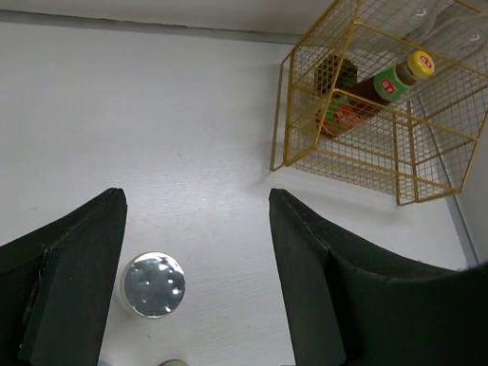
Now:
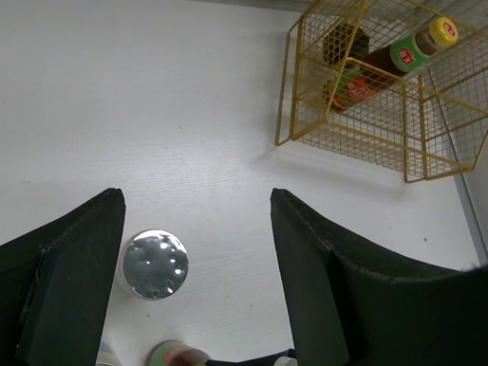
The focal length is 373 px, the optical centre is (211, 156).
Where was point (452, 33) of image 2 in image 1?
[429, 66]
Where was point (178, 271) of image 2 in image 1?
[175, 291]
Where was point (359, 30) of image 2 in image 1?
[346, 62]
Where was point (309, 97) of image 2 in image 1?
[301, 124]
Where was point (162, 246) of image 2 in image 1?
[161, 267]
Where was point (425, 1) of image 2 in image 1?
[405, 36]
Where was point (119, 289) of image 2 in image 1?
[119, 309]
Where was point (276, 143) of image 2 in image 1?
[271, 169]
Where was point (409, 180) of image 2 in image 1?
[401, 203]
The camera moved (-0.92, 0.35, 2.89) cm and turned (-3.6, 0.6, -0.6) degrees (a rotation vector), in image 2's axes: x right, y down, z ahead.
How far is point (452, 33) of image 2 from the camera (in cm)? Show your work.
In image 1: (429, 66)
Lens distortion: small
Corrected for the turn = (429, 66) rotated by (3.6, -0.6, 0.6) degrees = (429, 44)
Disparity in x = 429 - 452 = -23 px
Pixels from centre = 429 - 211 = 218 px
Depth = (focal length × move right - pixels from centre × move ahead) / disparity = (373 × (-0.92) - 218 × 2.89) / (-23) = (-343.16 - 630.02) / (-23) = -973.18 / (-23) = 42.3 cm
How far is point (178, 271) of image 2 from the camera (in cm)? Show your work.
In image 1: (175, 291)
Lens distortion: small
Corrected for the turn = (175, 291) rotated by (3.6, -0.6, 0.6) degrees = (171, 265)
Disparity in x = 171 - 178 = -7 px, too small to triangulate
Estimated depth ≈ 31.5 cm
